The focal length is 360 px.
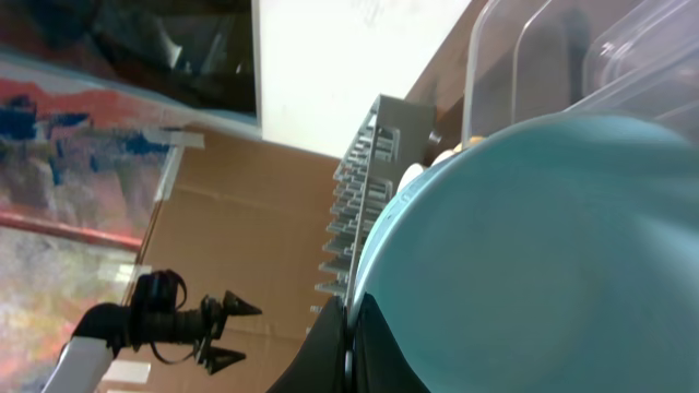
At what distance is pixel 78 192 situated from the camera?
1050mm

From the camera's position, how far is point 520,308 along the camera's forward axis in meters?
0.13

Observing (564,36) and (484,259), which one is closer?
(484,259)

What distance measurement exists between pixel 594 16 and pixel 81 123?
1.31 m

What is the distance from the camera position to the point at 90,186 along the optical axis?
3.481 feet

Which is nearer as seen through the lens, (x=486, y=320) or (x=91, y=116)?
(x=486, y=320)

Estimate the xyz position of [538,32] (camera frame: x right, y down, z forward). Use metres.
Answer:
(0.144, -0.121, 0.262)

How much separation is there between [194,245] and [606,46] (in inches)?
42.69

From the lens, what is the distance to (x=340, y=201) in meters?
0.86

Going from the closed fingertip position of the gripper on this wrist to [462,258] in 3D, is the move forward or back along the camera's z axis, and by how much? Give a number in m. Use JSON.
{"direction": "forward", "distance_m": 0.026}

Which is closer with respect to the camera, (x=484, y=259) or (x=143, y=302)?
(x=484, y=259)

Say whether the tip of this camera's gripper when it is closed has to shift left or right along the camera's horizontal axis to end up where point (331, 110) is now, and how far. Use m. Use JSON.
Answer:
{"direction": "left", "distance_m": 0.040}

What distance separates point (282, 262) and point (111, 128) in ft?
2.25

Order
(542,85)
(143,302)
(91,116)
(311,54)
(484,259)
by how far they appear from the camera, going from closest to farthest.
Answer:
(484,259)
(542,85)
(143,302)
(311,54)
(91,116)

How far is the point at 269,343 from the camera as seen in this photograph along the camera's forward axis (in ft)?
3.46

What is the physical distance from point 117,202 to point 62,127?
29.6cm

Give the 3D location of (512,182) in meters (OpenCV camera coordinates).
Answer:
(0.054, -0.004, 0.115)

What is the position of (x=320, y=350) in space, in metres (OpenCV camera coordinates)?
(-0.005, 0.030, 0.068)

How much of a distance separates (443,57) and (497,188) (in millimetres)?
594

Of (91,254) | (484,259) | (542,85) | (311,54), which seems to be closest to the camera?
(484,259)

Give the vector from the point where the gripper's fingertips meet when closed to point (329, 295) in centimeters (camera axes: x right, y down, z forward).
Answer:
(-5.4, 28.4, 103.2)

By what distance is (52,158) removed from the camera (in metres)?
1.06

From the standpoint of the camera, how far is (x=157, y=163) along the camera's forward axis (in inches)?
43.95

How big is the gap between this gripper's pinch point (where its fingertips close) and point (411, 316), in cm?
3.6

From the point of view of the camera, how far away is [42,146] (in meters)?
1.06

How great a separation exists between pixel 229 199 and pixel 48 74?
2.260 ft

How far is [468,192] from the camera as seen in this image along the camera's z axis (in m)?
0.11
